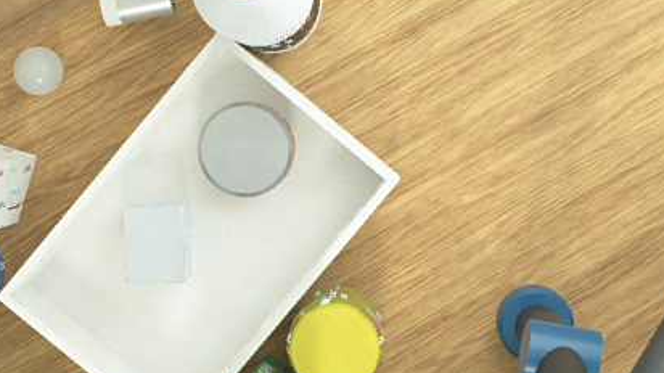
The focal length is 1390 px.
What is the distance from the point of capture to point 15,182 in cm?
122.7

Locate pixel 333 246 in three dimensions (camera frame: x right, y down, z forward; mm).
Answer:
(1, 52, 1200)

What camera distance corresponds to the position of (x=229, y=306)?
4.195 feet

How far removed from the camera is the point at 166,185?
127.4 cm

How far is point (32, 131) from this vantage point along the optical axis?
1278 millimetres

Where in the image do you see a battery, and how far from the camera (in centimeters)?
[137, 2], 123.5 centimeters

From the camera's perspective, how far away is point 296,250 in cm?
127.4

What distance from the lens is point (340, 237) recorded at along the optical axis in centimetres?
119.9

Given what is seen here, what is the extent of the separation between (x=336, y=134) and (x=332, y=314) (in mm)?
154

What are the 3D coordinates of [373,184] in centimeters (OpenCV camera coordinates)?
(3.8, -0.2, 126.8)

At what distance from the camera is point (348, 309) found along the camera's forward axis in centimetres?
117.1

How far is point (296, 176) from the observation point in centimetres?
127.0
